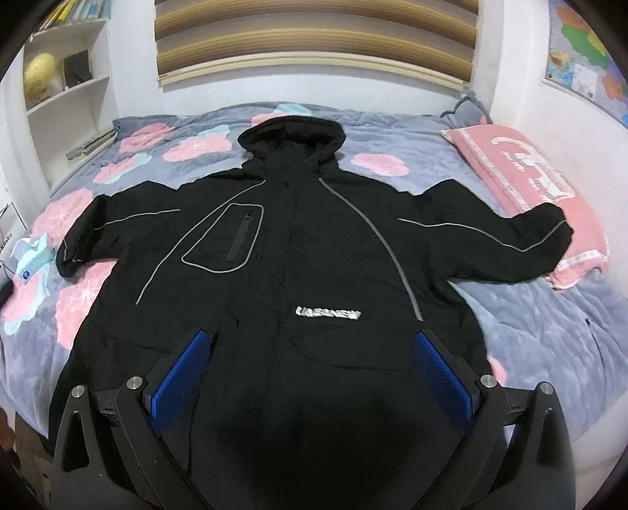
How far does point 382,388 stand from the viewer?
0.746ft

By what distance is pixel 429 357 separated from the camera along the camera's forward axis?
0.308 feet

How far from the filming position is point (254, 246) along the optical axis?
362 millimetres

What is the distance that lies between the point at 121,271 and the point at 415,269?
0.46 m

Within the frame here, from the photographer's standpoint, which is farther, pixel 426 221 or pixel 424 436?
pixel 426 221

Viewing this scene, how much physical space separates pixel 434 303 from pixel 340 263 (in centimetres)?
14.7

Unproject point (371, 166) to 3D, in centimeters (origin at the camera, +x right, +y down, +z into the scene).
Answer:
(16.0, -26.1, 60.6)

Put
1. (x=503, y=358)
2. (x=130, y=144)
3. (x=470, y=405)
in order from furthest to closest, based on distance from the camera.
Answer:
(x=130, y=144) > (x=503, y=358) > (x=470, y=405)

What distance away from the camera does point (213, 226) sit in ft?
1.28

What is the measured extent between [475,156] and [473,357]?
691 mm

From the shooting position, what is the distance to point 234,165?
1.931ft

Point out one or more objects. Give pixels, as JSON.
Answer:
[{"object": "pink folded blanket", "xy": [542, 184]}]

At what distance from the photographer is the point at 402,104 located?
0.87m

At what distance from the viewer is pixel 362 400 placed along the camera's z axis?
0.22 m

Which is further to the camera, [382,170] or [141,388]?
[382,170]

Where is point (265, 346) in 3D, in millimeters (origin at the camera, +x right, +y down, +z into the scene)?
(-50, 91, 253)

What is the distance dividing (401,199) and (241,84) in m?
0.87

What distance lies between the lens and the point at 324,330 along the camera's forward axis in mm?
275
